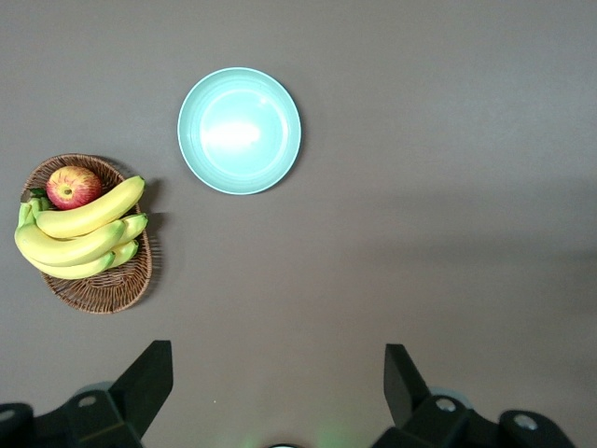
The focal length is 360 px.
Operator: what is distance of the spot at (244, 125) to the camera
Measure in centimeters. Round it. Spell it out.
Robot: Fifty-nine centimetres
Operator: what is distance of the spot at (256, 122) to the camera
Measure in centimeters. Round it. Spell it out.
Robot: Fifty-nine centimetres
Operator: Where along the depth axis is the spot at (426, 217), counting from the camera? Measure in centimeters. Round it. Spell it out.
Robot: Sixty-two centimetres
